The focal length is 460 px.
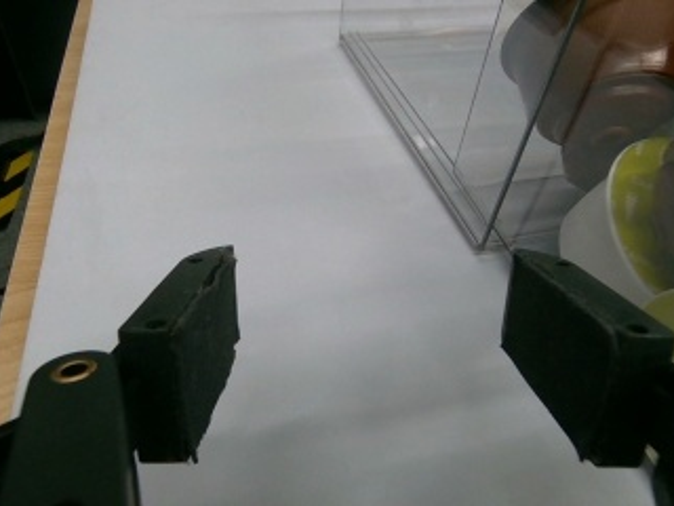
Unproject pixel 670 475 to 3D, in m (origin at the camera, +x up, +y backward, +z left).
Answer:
(-0.034, -0.071, -0.051)

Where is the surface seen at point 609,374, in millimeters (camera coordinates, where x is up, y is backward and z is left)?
(-21, -78, -46)

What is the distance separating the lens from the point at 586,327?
0.276ft

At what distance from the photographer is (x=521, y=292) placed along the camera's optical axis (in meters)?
0.114

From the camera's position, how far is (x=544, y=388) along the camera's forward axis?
96 mm

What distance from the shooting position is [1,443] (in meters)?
0.059

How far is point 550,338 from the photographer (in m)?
0.095

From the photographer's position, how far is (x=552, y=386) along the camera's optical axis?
94mm

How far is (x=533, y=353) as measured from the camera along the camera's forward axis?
0.105 meters

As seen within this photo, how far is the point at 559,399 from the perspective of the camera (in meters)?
0.091

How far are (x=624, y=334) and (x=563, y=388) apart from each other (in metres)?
0.020

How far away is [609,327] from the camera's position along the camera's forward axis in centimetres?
7.8

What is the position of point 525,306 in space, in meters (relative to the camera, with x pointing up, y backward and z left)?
(-0.013, -0.110, -0.045)

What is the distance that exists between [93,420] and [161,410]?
0.015 metres
